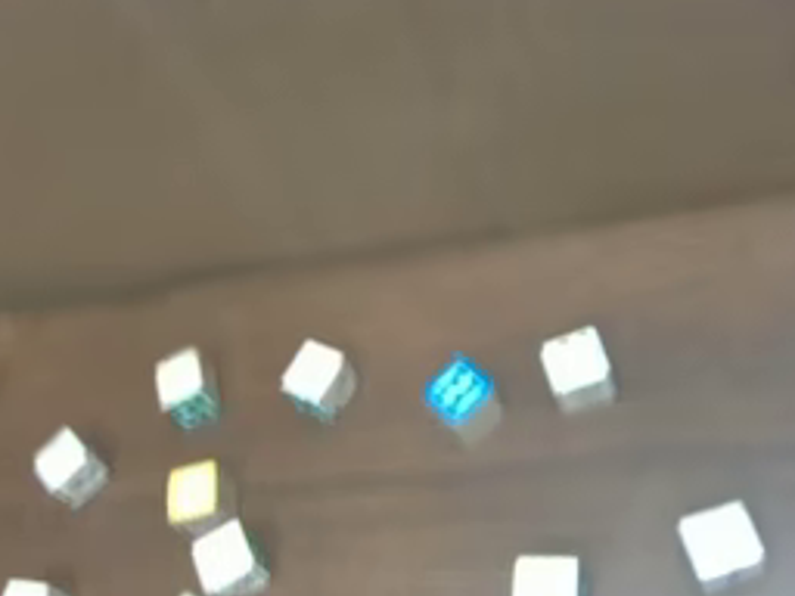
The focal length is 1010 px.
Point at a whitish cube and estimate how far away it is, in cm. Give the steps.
Pixel: (718, 529)
Opposite edges: (708, 509), (736, 579)
Apparent size = √((736 - 708)² + (579 - 509)²) = 75 px
Physical size ≈ 3.3 cm
Distance from the camera = focal length × physical size / apparent size = 1010 × 3.3 / 75 = 44.4 cm
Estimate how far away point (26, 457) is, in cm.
69.2
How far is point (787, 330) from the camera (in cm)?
53.6
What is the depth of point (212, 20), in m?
0.519
